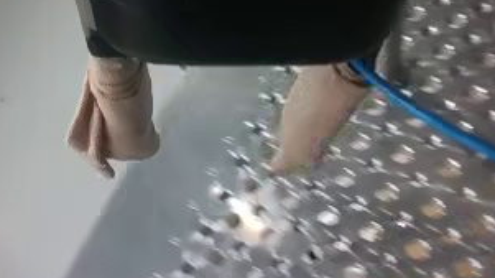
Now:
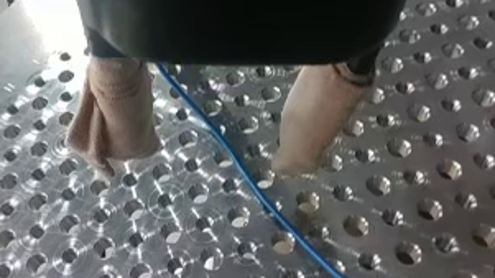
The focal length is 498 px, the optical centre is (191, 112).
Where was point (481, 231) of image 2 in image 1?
out of view
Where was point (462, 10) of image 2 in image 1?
out of view
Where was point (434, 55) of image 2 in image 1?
out of view
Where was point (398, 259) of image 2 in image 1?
out of view
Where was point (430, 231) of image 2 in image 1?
out of view
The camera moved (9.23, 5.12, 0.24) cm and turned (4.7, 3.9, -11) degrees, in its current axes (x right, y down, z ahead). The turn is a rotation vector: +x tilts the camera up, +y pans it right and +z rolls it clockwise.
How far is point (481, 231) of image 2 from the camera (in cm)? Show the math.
Match in image 1: out of view, so can't triangulate
Depth ≈ 18.2 cm
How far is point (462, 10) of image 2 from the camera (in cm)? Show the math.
Match in image 1: out of view, so can't triangulate
Depth ≈ 24.2 cm
